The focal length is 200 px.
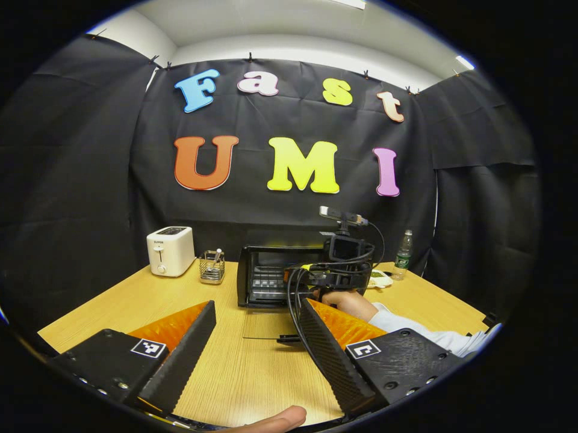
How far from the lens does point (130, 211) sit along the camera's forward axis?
650mm

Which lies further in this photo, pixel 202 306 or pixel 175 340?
pixel 202 306

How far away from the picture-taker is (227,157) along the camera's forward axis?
2.468 ft

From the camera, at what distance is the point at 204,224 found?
2.422 ft

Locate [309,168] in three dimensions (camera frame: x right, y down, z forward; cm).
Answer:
(9.3, -23.7, 82.0)

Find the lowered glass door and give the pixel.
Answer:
(264, 325)

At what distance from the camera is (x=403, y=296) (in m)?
0.472

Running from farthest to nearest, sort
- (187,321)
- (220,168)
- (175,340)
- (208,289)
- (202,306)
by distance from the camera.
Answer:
(220,168)
(208,289)
(202,306)
(187,321)
(175,340)

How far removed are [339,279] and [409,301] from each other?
14.57 inches

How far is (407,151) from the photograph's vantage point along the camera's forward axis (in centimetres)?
89.8

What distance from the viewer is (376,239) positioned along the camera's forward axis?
0.869 m

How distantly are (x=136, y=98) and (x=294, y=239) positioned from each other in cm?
101.4

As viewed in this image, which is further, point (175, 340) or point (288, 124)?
point (288, 124)

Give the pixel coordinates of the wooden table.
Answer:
(240,385)

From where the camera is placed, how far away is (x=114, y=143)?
1.613ft

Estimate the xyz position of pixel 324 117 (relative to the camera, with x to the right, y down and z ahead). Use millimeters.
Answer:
(196, -558, 834)

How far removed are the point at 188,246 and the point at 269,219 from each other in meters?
0.342

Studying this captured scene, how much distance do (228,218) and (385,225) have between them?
0.739 m

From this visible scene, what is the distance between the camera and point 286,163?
801mm
